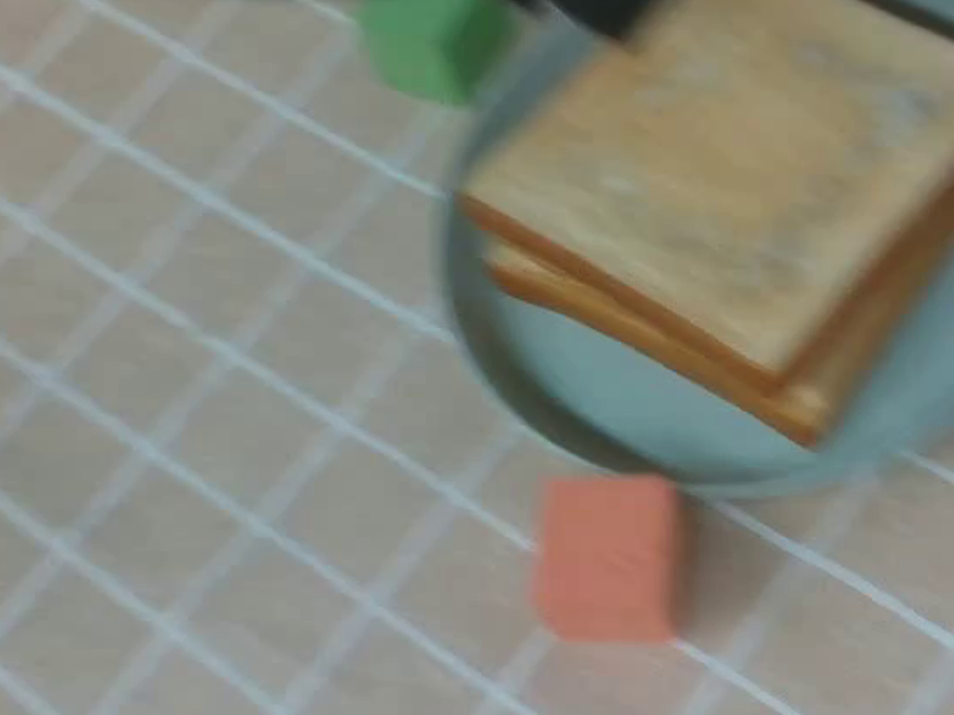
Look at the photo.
Input: Counting objects from the left edge of the photo, would the orange-red cube at pixel column 606, row 574 be counted before the green cube at pixel column 435, row 20?
Output: no
Input: To keep a tool well away from the orange-red cube at pixel column 606, row 574, on which side of the green cube at pixel column 435, row 20 should it wait, right or left in the image?
Output: left
